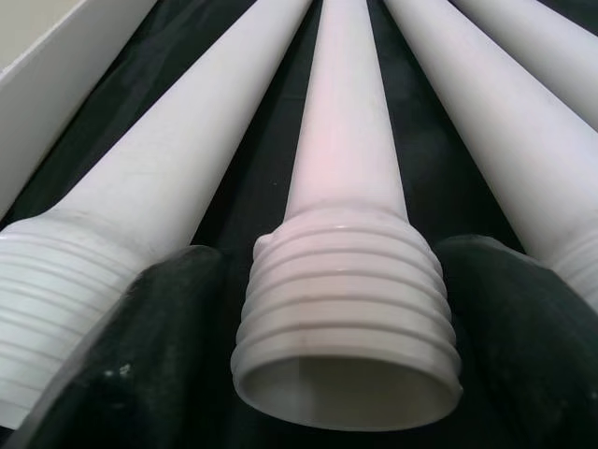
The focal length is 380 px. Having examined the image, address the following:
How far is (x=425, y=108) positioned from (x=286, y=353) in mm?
146

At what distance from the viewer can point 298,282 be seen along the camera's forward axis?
0.224 feet

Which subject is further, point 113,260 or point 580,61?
point 580,61

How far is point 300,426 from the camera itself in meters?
0.086

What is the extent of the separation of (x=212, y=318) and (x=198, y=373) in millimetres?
11

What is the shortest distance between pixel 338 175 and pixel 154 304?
0.053 meters

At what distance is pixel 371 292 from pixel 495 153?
0.082m

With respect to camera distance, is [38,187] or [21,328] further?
[38,187]

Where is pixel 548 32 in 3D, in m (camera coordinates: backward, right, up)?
(-0.160, 0.105, 0.079)

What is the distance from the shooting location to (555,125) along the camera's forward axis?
11.0 centimetres

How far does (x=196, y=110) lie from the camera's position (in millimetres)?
125

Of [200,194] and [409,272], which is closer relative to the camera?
[409,272]

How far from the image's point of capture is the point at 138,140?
11.0 cm

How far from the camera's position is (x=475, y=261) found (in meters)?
0.073

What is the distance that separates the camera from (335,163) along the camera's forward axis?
0.324 ft

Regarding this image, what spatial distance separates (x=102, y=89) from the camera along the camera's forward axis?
0.195 meters

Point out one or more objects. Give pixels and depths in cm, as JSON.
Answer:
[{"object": "tabletop", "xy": [241, 210], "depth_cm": 13.3}]

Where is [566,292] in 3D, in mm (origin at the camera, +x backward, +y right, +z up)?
(-65, 46, -12)
